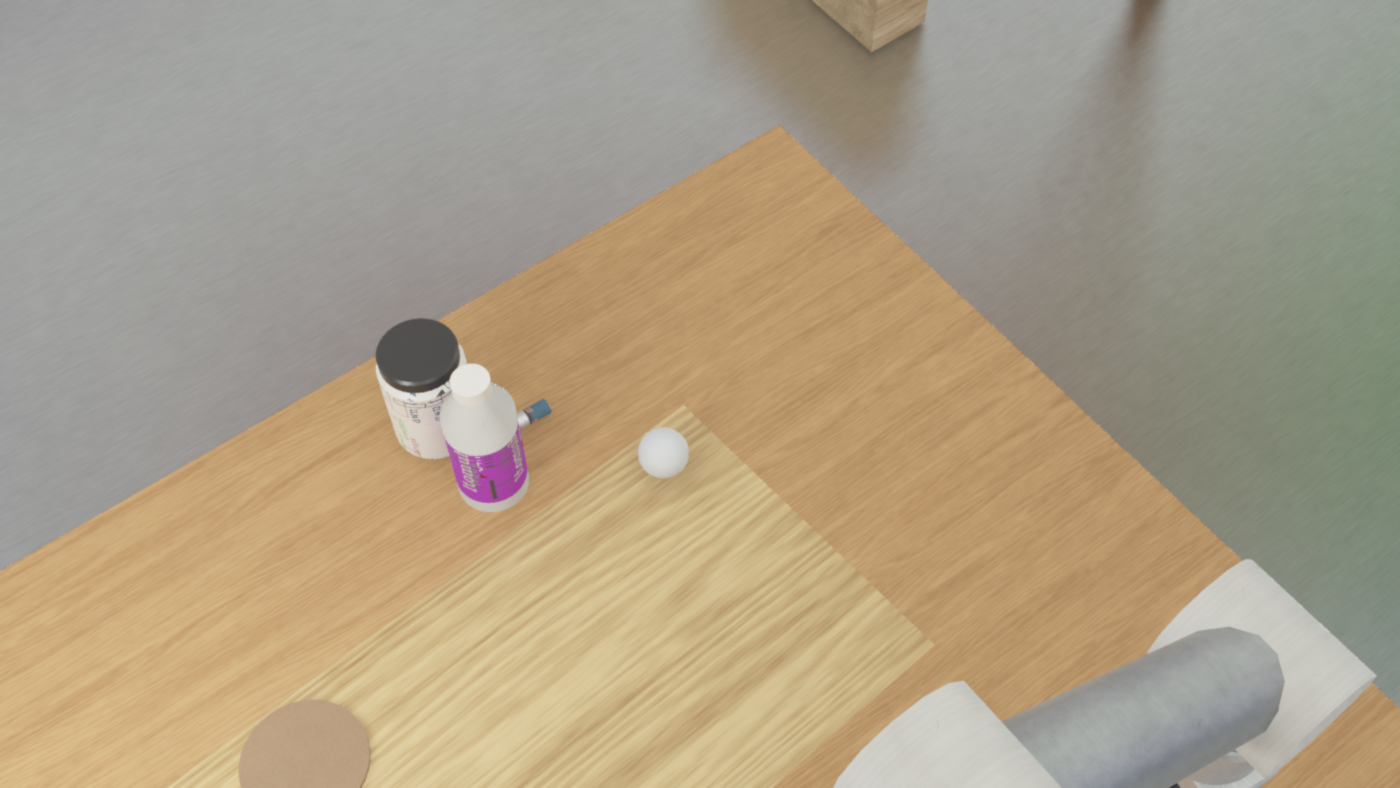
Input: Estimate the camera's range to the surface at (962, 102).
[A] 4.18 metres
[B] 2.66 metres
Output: B
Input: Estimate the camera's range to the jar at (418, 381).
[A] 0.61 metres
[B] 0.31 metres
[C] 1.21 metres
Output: C
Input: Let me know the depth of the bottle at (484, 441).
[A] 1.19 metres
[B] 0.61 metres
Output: A
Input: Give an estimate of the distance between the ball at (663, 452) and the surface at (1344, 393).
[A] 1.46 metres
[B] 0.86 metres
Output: A
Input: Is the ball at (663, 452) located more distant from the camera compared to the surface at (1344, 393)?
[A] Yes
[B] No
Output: B
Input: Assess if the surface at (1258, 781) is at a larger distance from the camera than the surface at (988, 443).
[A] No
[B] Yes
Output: A
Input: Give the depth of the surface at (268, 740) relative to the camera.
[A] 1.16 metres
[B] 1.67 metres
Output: A
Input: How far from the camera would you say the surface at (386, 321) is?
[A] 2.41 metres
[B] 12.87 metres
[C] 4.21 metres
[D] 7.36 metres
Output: A
